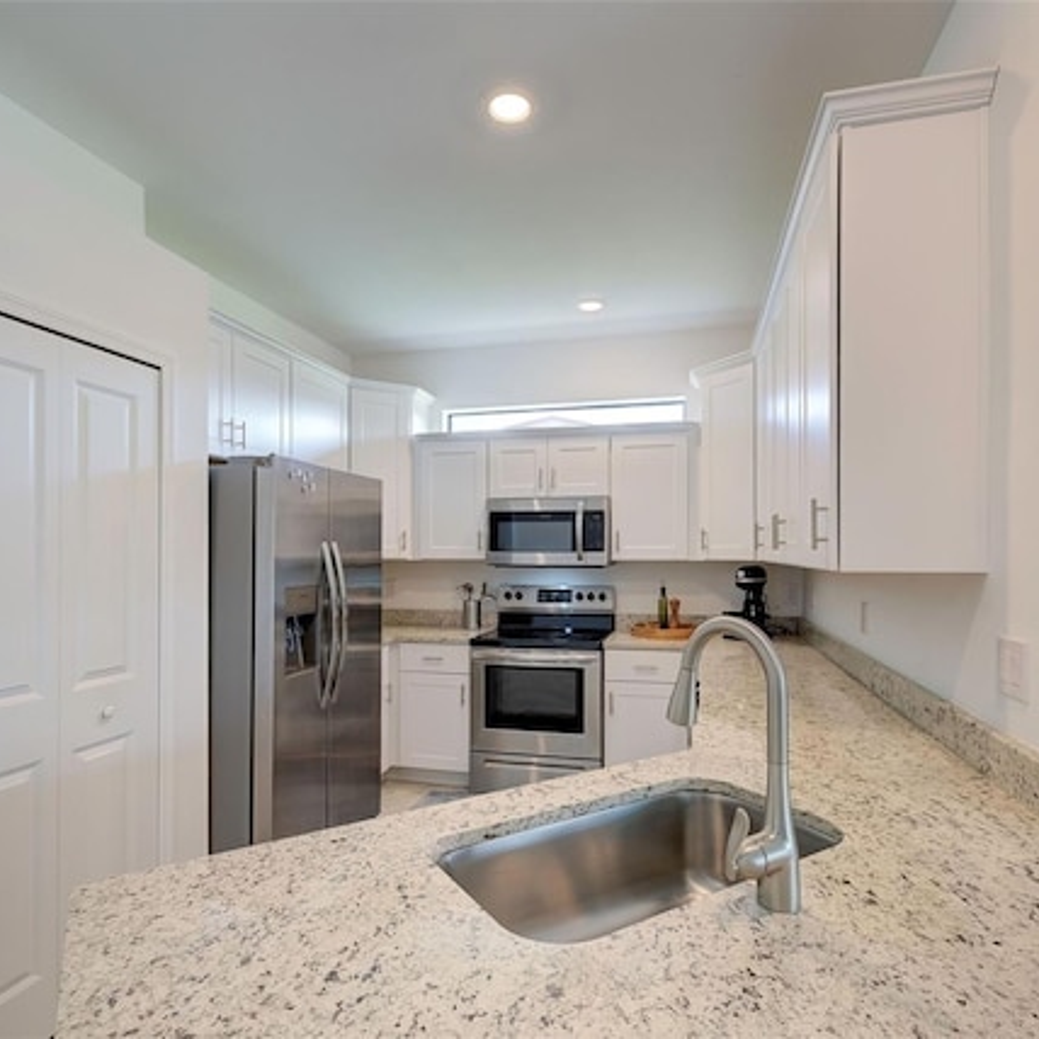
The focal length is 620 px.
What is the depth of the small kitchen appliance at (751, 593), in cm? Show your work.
Edges: (760, 564), (759, 627)
Actual span: about 36.3 cm
Span in pixels = sqrt((760 - 759)^2 + (627 - 564)^2) = 63 px
Distance = focal length * actual span / span in pixels = 620 * 36.3 / 63 = 357.2 cm
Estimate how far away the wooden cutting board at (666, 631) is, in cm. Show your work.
Edges: (629, 629), (692, 633)
Actual span: about 37.2 cm
Span in pixels = sqrt((692 - 629)^2 + (633 - 629)^2) = 63 px
Distance = focal length * actual span / span in pixels = 620 * 37.2 / 63 = 366.1 cm
